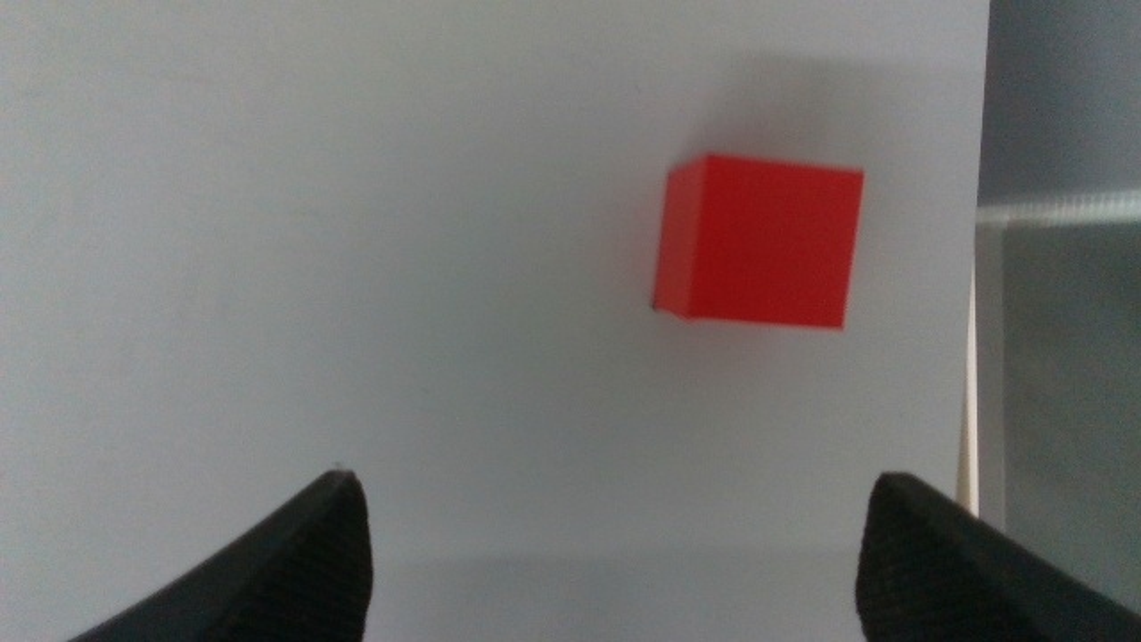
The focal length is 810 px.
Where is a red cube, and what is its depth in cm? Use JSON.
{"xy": [756, 241], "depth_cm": 24.0}
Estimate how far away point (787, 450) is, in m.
0.299
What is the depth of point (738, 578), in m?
0.302
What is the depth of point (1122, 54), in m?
0.429
